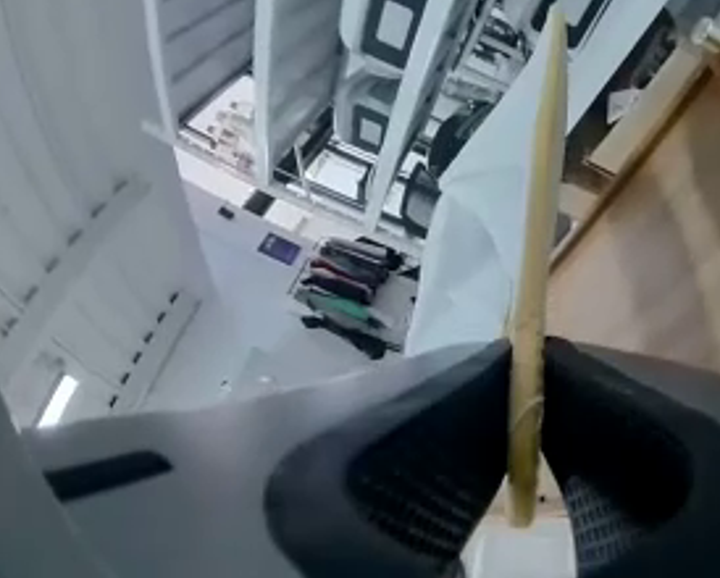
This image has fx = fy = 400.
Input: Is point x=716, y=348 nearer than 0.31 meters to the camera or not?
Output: Yes.
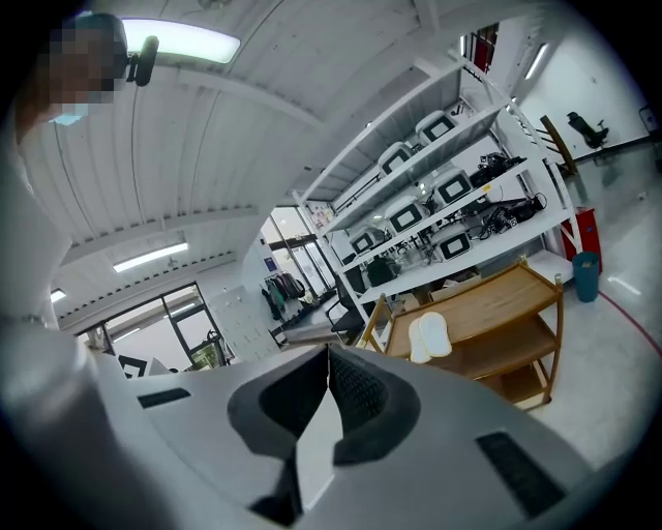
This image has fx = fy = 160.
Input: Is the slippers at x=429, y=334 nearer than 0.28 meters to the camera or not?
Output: No.
